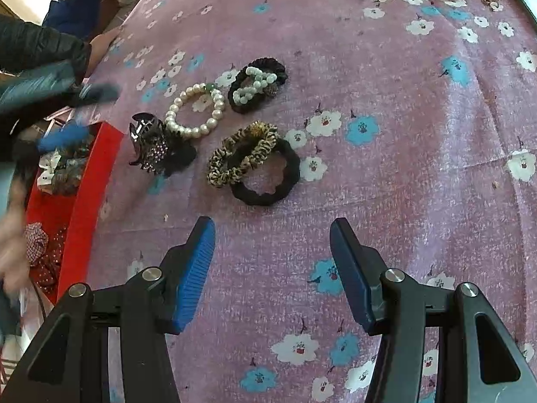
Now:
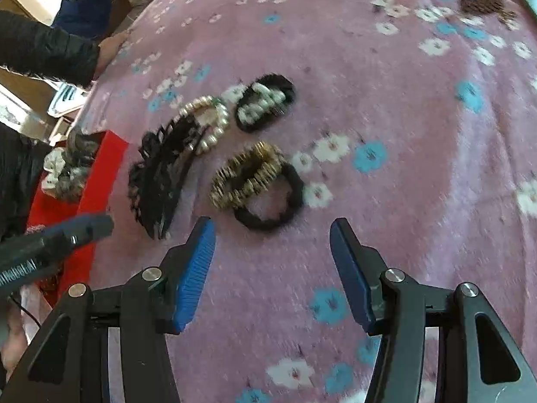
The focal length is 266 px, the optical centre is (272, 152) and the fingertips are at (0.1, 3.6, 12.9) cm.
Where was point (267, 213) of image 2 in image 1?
[264, 187]
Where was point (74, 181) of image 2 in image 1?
[71, 173]
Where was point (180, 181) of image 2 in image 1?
[177, 164]
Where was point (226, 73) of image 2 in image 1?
[219, 61]
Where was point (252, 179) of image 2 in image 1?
[250, 156]
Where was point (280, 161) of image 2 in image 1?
[275, 138]
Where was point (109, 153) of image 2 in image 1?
[105, 144]
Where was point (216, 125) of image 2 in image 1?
[211, 109]
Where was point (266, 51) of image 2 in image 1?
[257, 38]
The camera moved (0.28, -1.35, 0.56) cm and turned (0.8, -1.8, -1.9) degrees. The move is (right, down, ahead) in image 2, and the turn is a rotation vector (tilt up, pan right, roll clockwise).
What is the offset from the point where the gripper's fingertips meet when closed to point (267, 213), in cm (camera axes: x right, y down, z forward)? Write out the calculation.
Match in image 1: (264, 187)
Lens distortion: small
Corrected for the turn = (264, 187) rotated by (-0.8, 1.8, 1.9) degrees = (271, 191)
Disparity in y = 191 - 213 = -22 px
Pixels from centre = 191 - 152 = 39 px
Depth = (focal length · move down - pixels from centre · move ahead) / disparity = (266 · (-1.35) - 39 · 0.56) / (-22) = (-359.1 - 21.84) / (-22) = -380.94 / (-22) = 17.3 cm
Right of the camera = (x - centre x) · depth / focal length = (267 - 272) · 17.3 / 266 = -0.3 cm
Down from the camera = (y - centre y) · depth / focal length = (213 - 152) · 17.3 / 266 = 4.0 cm
From the fingertips = (right, down, depth) - fingertips = (-0.3, 4.0, 17.3) - (0.1, 3.6, 12.9) = (-0.4, 0.4, 4.4) cm
Would the fingertips close on that exact spot? no
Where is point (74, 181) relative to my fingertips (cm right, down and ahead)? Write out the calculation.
Match in image 1: (71, 173)
Lens distortion: too large to triangulate
Depth ≈ 24.3 cm
Right of the camera ≈ -22.8 cm
Down from the camera ≈ 3.3 cm
From the fingertips = (right, down, depth) - fingertips = (-22.8, 3.3, 24.3) - (0.1, 3.6, 12.9) = (-22.9, -0.3, 11.4) cm
Would the fingertips close on that exact spot? no
